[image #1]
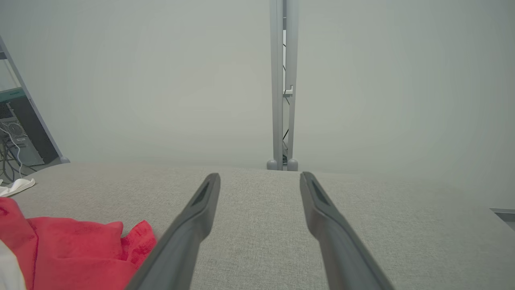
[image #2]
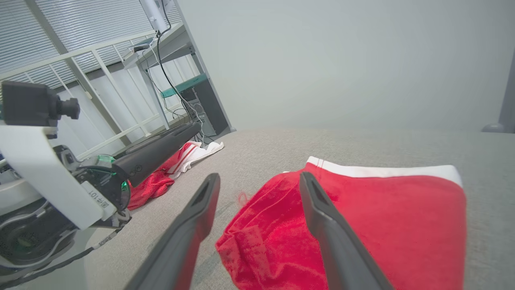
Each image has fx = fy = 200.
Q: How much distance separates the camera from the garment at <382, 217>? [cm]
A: 14.3 cm
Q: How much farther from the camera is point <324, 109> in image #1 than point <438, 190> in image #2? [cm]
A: 49.2 cm
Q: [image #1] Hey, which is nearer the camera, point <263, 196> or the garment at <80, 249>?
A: the garment at <80, 249>
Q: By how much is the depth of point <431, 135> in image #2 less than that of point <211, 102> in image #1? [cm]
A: 38.9 cm
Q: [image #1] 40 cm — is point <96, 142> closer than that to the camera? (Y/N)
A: N
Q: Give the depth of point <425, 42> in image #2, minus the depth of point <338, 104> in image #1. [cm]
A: -18.1 cm
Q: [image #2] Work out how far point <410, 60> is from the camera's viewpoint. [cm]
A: 47.1 cm
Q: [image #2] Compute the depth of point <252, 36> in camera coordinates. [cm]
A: 70.0 cm
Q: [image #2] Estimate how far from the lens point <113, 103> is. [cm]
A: 216.6 cm
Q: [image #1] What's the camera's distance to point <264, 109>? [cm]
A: 65.8 cm
